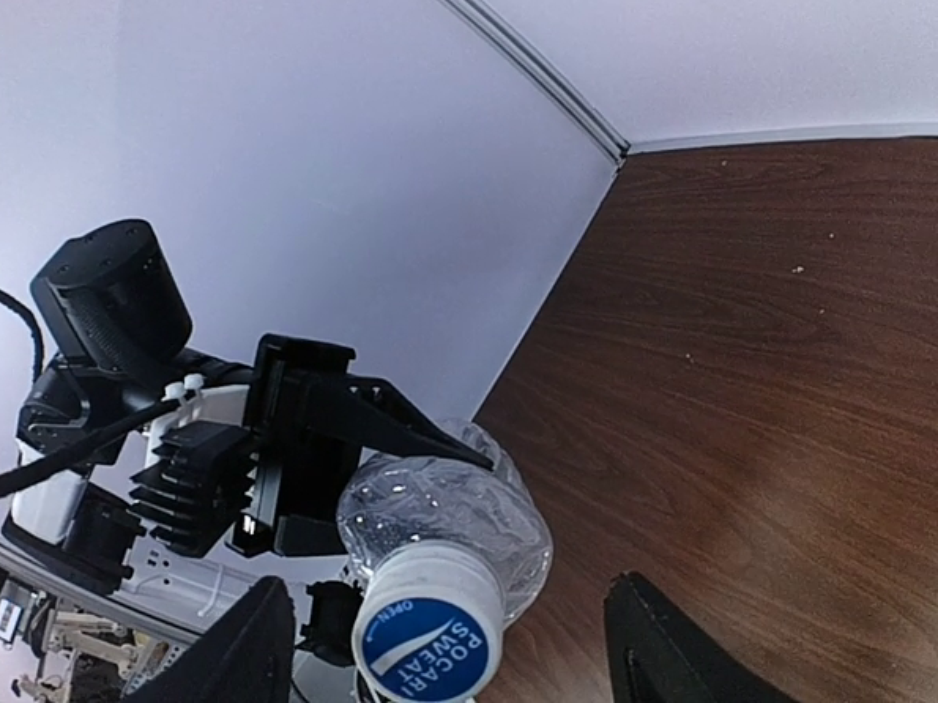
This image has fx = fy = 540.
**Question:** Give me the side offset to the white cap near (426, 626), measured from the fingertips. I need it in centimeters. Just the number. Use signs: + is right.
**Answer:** -0.5

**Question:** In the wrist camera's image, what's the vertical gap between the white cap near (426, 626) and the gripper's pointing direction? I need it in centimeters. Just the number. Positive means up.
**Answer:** -0.8

